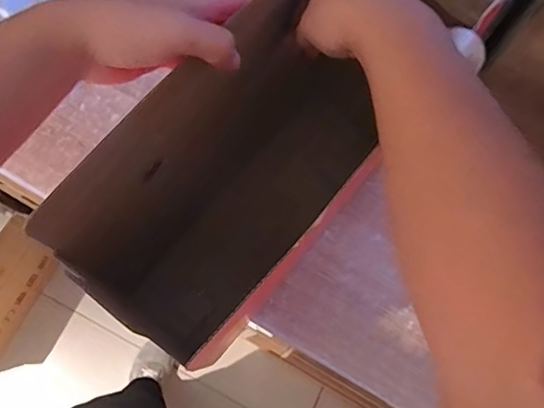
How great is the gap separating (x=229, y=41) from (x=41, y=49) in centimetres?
10.5

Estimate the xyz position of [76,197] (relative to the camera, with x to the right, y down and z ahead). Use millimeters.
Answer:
(-121, -4, 289)

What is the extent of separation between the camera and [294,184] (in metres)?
0.565

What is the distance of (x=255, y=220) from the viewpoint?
22.16 inches

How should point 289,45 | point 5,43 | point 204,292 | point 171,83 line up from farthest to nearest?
point 204,292 → point 289,45 → point 171,83 → point 5,43

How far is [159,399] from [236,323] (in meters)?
0.824

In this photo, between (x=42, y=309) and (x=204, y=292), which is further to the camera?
(x=42, y=309)

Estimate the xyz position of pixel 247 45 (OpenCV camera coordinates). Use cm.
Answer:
(-1.9, -11.6, 35.4)

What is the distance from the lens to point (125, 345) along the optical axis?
1245 mm

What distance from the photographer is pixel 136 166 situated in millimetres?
338

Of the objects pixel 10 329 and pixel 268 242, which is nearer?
pixel 268 242

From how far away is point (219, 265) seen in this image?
0.551 m

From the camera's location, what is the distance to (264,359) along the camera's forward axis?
4.291 feet

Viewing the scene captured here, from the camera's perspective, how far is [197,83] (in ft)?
1.091

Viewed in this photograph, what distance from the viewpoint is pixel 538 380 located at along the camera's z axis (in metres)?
0.167

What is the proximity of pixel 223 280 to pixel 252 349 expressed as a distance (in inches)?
32.39

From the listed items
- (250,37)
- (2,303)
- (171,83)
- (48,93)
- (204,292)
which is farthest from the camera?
(2,303)

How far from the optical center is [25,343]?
1.262 meters

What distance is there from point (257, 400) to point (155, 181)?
1070 mm

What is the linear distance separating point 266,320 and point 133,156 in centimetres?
28.7

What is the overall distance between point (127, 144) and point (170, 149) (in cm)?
6.1

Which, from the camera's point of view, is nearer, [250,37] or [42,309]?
[250,37]

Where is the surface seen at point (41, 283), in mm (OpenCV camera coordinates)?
(-619, 213, 1246)
